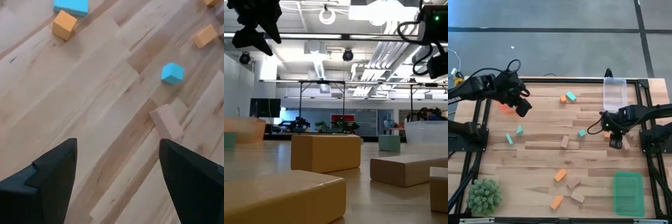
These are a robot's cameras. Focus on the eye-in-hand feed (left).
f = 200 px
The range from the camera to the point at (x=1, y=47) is 312mm.
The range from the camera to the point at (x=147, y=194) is 358mm.
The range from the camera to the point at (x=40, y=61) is 332mm.
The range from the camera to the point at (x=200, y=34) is 465mm.
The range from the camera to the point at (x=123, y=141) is 360mm.
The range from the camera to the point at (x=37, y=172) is 66mm.
